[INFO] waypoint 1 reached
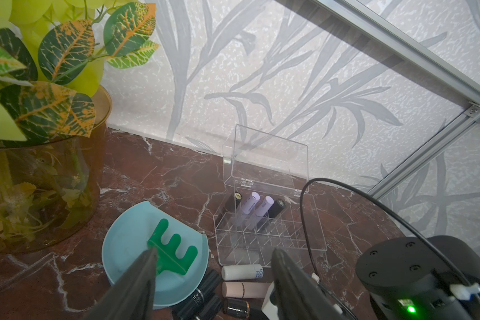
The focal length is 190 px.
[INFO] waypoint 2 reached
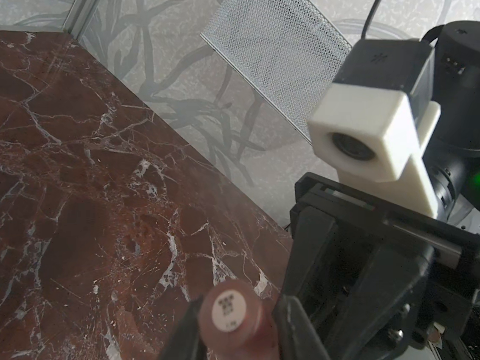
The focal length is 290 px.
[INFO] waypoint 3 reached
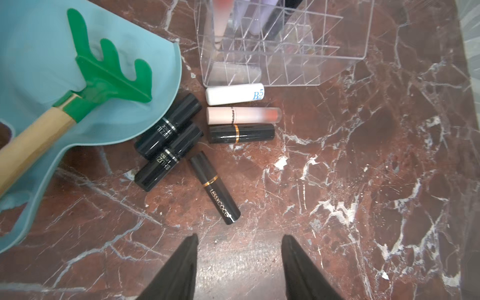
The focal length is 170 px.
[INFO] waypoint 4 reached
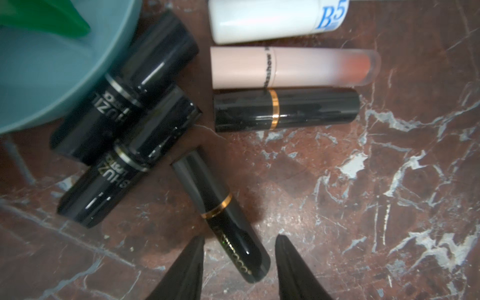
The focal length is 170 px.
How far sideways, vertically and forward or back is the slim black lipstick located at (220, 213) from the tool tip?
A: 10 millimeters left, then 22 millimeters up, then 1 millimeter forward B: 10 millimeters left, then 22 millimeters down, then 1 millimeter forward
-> A
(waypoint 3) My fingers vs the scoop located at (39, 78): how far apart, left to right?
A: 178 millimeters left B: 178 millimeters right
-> A
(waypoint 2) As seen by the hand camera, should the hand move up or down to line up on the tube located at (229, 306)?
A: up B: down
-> A
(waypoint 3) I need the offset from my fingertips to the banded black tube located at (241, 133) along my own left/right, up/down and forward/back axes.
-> 3 millimeters right, then 17 millimeters up, then 115 millimeters forward
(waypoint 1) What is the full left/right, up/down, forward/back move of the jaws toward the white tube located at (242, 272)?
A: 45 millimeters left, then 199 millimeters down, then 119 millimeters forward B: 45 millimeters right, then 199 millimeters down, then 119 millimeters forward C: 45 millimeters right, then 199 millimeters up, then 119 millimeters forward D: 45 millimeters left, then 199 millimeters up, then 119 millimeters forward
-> B
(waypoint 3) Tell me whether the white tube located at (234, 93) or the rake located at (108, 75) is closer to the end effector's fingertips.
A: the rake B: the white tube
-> B
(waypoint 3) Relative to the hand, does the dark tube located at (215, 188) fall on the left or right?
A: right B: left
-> B
